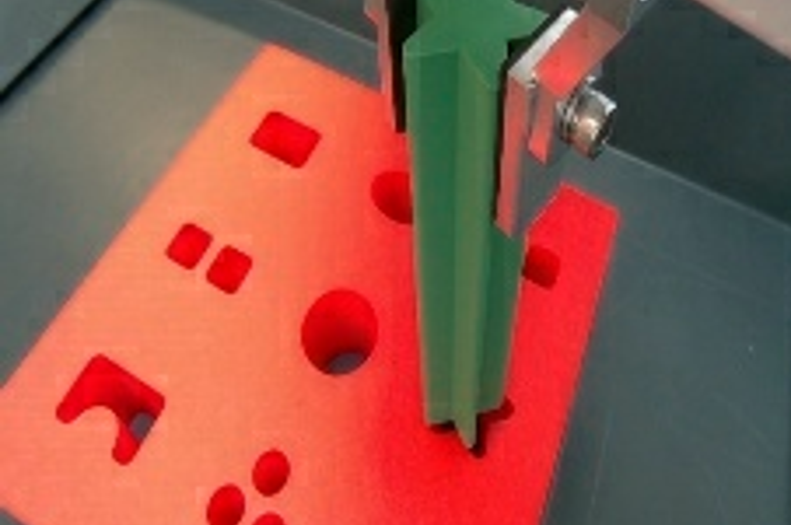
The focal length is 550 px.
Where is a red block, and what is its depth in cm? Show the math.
Location: (222, 428)
Endpoints: (86, 284), (541, 508)
Size in the image = √((541 − 86)² + (508 − 284)²) = 507 px
Real size ≈ 22.9 cm
Depth = focal length × real size ÷ size in the image = 550 × 22.9 ÷ 507 = 24.8 cm
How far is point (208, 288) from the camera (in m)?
0.27
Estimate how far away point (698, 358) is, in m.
0.33
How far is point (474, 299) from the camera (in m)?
0.17
